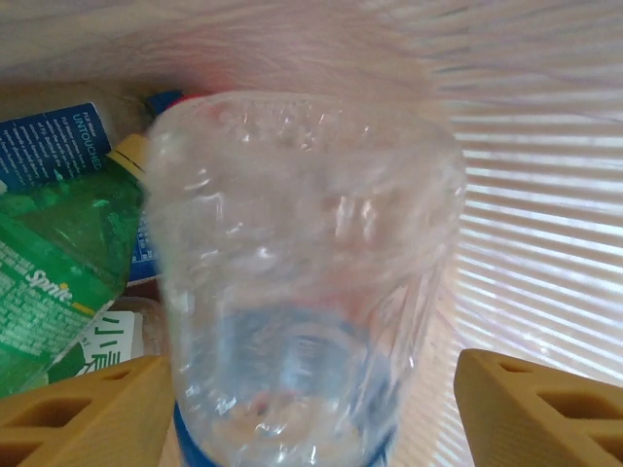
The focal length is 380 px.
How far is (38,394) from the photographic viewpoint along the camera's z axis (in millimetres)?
72

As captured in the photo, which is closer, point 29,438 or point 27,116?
point 29,438

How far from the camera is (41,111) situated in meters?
0.18

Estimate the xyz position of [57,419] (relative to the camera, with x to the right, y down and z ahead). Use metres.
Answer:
(-0.048, 0.036, 0.073)

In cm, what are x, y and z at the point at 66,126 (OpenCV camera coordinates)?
(-11.5, -5.0, 17.9)

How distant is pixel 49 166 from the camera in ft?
0.58

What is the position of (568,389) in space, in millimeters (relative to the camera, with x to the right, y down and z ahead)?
(49, 30, 70)

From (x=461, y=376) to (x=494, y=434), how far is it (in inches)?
0.64

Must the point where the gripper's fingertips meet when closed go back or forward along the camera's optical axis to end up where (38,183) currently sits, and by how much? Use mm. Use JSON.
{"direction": "forward", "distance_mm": 81}

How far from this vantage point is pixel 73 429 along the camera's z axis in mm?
61

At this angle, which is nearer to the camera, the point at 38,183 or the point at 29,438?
the point at 29,438

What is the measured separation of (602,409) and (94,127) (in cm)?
21.4

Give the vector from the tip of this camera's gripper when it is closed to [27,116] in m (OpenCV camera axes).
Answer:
(-0.129, -0.087, 0.078)

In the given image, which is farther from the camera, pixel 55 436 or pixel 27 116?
pixel 27 116

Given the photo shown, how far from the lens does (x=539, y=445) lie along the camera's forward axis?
0.06 m

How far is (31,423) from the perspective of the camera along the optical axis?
6.9cm

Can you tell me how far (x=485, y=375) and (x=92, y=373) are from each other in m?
0.08

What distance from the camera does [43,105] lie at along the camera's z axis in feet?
0.59

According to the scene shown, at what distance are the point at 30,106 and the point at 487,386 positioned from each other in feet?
0.71

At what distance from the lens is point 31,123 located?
0.17 metres

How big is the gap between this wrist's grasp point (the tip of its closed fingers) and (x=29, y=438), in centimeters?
5.6

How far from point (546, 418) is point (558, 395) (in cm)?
1.2

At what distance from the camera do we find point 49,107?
0.18 meters
